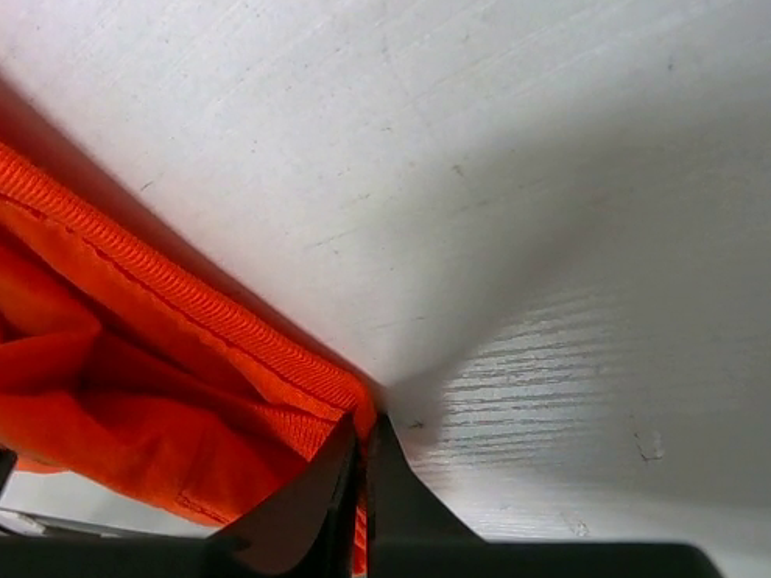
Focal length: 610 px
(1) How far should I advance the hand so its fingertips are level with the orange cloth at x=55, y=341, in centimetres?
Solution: 1.2 centimetres
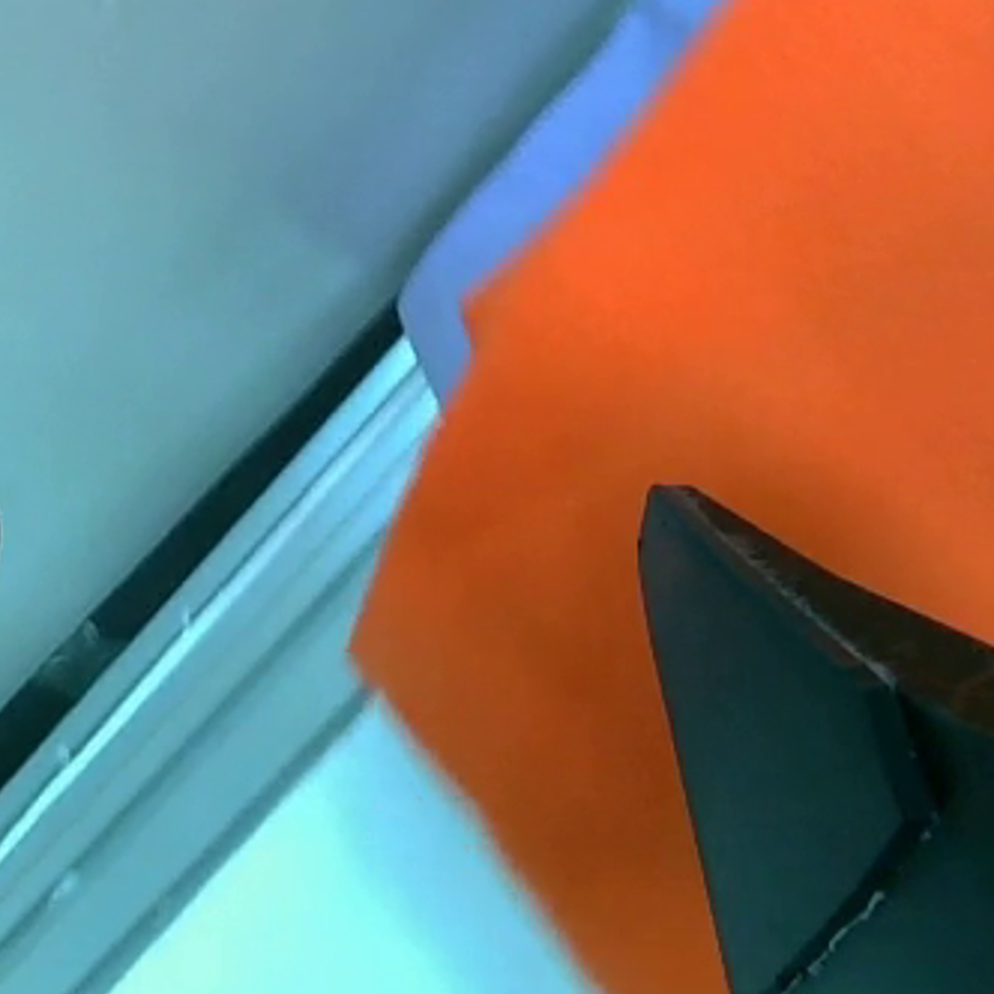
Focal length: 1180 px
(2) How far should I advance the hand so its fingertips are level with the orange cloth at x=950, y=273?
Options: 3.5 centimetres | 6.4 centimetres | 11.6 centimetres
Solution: 6.4 centimetres
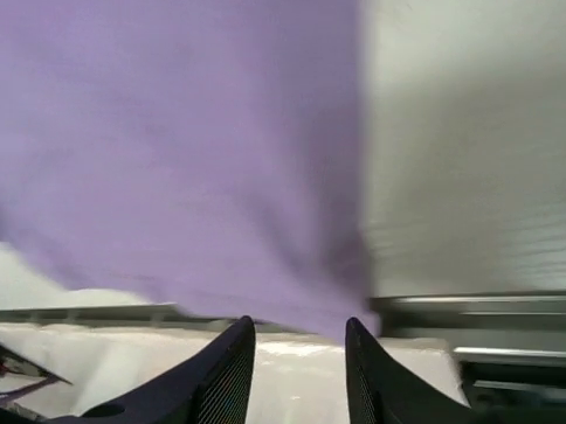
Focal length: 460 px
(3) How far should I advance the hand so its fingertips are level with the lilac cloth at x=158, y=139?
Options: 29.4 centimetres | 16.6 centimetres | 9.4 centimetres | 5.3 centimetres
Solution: 5.3 centimetres
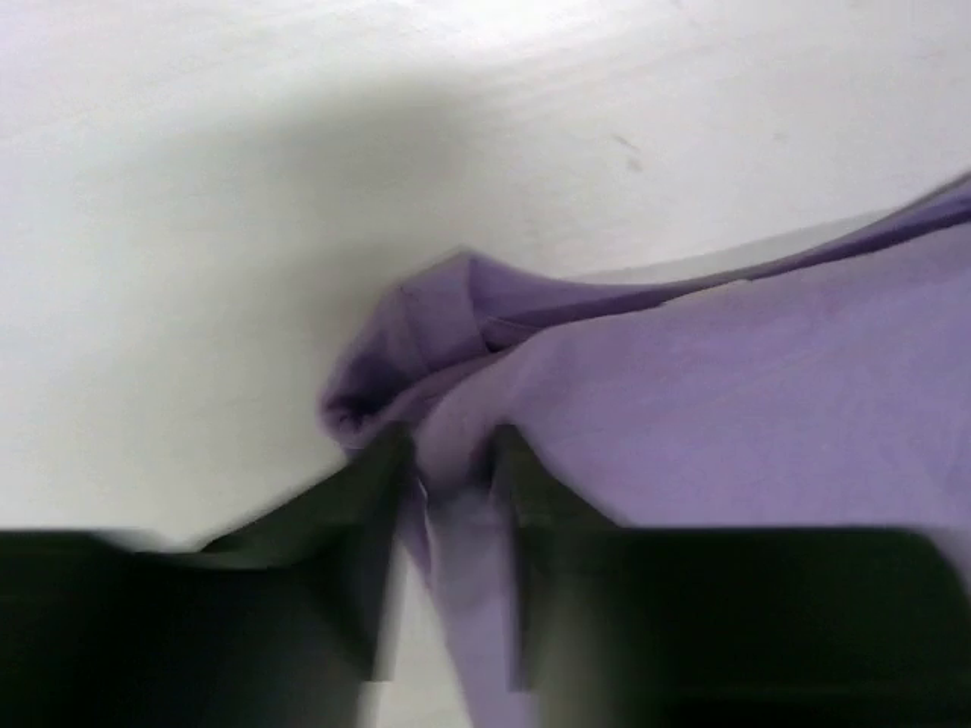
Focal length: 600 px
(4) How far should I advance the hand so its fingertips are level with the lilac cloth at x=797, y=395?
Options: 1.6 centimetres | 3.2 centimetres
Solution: 3.2 centimetres
